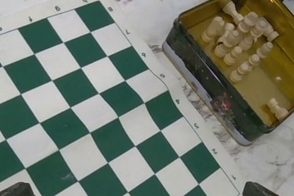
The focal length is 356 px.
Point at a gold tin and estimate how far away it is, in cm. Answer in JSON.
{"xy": [196, 75], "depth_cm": 42.8}
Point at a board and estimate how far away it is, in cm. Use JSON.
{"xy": [41, 133], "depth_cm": 36.0}
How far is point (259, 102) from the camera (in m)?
0.469
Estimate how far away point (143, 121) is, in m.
0.402
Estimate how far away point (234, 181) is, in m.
0.414
